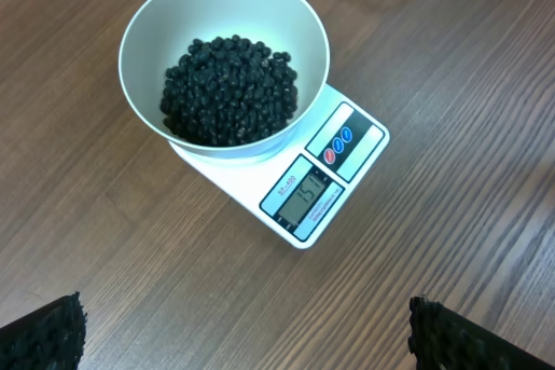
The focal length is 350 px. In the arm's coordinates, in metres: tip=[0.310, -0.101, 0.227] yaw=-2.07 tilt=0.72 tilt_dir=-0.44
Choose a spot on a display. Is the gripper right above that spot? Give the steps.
Display: at (307, 193)
Where the gripper would land: (265, 296)
Offset right in the picture ≈ 0.041 m
Offset up in the picture ≈ 0.094 m
Picture right, in the arm's axes = (cos(yaw), sin(yaw)) = (cos(-2.07), sin(-2.07)) = (-0.479, -0.878)
Picture up, in the arm's axes = (-sin(yaw), cos(yaw)) = (0.878, -0.479)
Move = offset right · picture right + offset up · picture up = 0.041 · (-0.479, -0.878) + 0.094 · (0.878, -0.479) = (0.063, -0.081) m
New position = tip + move = (0.310, -0.101) + (0.063, -0.081) = (0.373, -0.182) m
Distance to move = √(0.063² + (-0.081)²) = 0.103 m
Lined up (within 0.02 m)? 0.103 ≥ 0.02, so no
